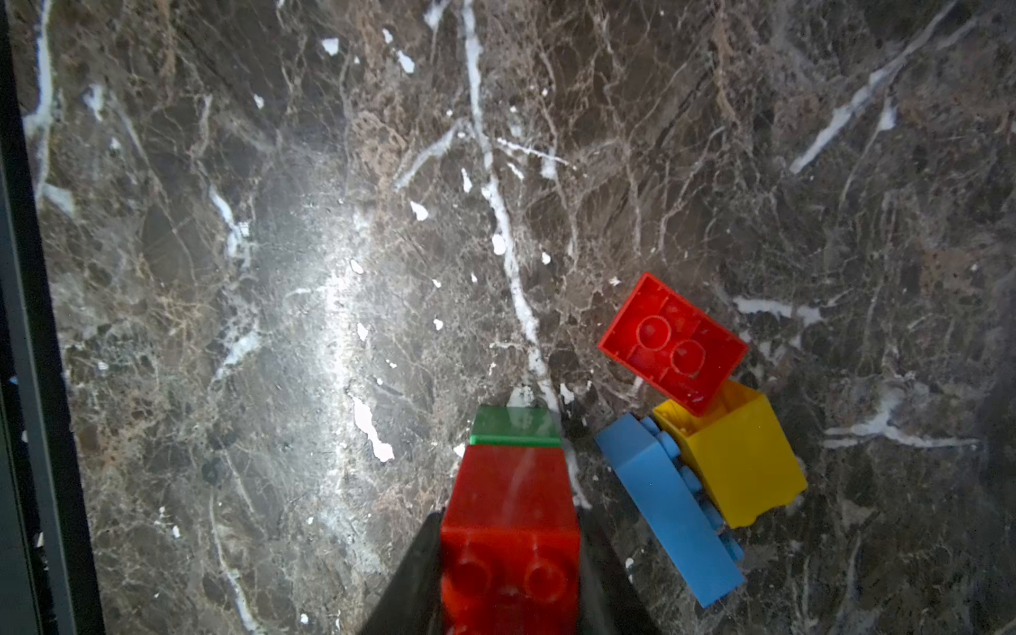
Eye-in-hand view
**Poking the loose red brick @ (673, 343) so it moves away from the image's vertical centre line: right or left side?**
left

**A caption banner slides in from one edge of the photo. From which edge, bottom or top, must it come to cover the yellow brick @ (737, 467) before the loose red brick @ (673, 343)?**
bottom

